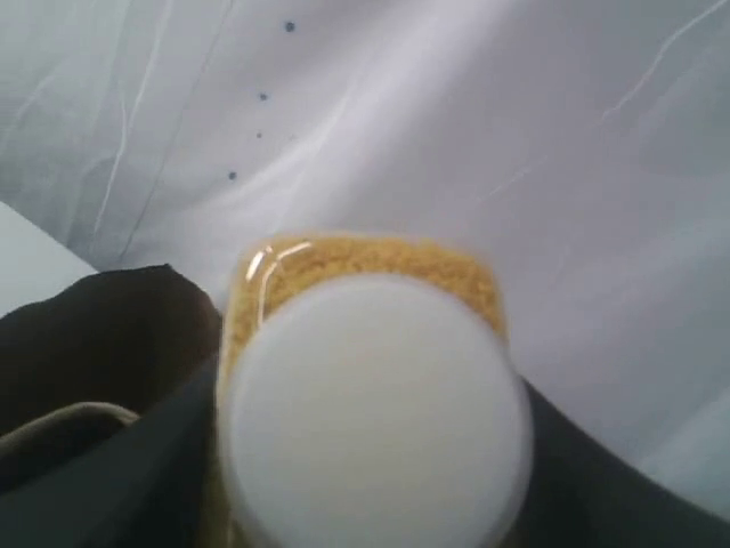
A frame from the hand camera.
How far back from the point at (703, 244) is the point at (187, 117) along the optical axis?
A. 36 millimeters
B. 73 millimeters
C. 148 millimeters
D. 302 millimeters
C

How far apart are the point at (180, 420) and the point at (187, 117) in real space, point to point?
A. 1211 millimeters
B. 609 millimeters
B

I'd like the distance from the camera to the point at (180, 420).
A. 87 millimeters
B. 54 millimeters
A

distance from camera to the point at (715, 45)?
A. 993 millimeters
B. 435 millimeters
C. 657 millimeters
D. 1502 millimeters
B

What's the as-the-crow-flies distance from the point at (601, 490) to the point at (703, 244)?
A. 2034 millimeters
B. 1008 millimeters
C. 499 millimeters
C

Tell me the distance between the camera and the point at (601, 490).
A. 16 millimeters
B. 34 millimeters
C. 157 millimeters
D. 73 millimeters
D

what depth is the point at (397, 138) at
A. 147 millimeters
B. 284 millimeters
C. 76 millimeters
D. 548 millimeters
D

